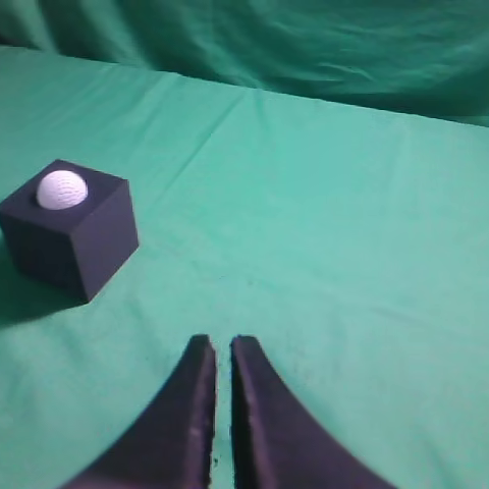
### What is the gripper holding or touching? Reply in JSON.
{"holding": null, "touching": null}

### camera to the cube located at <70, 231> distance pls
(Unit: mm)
The z-distance from the camera to the cube located at <70, 231> is 394 millimetres.

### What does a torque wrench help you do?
It helps you tighten a bolt or nut to a specific torque.

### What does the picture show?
A small white ball sits on top of a dark block on a surface covered with green cloth, with dark gripper fingers at the bottom edge.

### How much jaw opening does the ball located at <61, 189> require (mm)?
The width of the ball located at <61, 189> is 40 millimetres.

